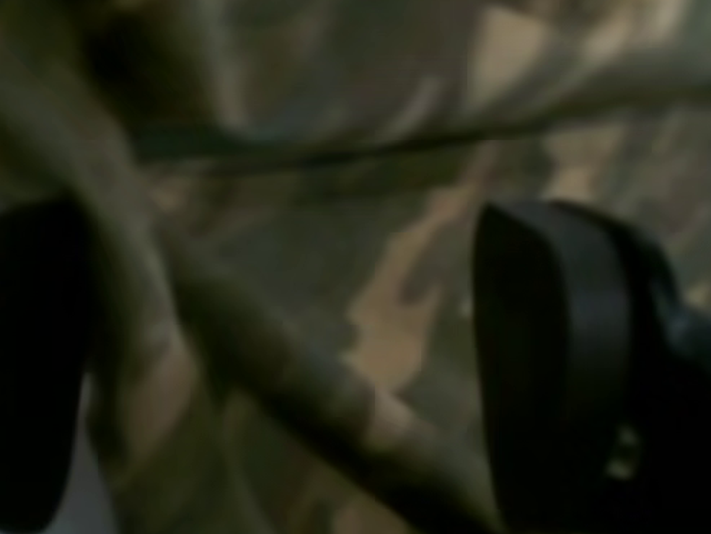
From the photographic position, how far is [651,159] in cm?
19.9

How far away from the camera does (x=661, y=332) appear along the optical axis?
76 mm

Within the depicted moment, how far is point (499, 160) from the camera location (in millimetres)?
180

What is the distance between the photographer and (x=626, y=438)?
0.266 ft

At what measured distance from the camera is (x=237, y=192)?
0.157 meters

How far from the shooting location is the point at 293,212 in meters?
0.162

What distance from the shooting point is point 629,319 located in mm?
78

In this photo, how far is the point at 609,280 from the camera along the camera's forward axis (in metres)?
0.079

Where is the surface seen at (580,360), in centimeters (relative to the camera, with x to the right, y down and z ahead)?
(2.2, 0.9, 7.7)

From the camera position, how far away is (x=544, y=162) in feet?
0.608
